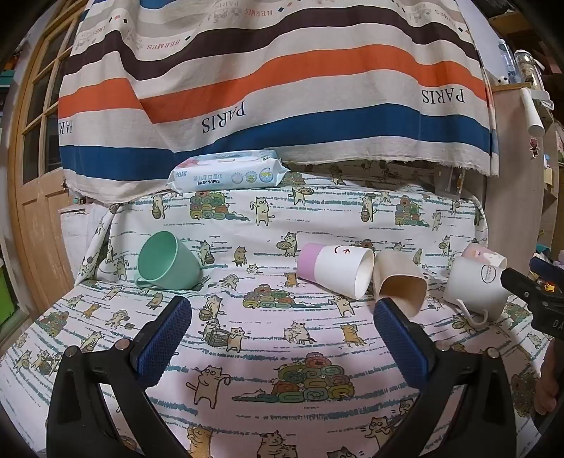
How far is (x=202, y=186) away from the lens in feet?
1.193

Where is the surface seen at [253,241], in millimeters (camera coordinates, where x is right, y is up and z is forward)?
(-49, -11, 397)

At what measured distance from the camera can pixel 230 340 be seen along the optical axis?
230 millimetres

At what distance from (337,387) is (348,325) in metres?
0.101

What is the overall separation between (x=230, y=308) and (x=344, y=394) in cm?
19.6

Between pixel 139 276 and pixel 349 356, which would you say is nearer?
pixel 349 356

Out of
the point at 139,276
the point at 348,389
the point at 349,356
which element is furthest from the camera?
the point at 139,276

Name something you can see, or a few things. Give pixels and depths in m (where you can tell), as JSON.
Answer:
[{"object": "white-and-pink paper cup", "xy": [335, 269], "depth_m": 0.301}, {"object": "white mug", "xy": [474, 287]}, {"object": "green cup", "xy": [165, 262]}, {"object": "hanging striped cloth", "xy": [282, 88], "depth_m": 0.367}, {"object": "beige cup", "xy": [400, 283], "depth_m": 0.306}, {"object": "wooden door", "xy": [35, 176]}]

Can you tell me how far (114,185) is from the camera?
1.073ft

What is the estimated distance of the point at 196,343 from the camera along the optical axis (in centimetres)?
21.7

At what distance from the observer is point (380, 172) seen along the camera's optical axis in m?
0.535

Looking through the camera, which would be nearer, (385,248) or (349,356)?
(349,356)

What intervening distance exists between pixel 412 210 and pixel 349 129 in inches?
8.55

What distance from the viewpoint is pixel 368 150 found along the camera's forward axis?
377 mm

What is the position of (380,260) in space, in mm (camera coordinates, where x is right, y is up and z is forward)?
(155, -39, 312)

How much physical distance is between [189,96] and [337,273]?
0.433m

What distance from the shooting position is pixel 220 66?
0.338 metres

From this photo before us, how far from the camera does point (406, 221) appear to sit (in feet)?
1.328
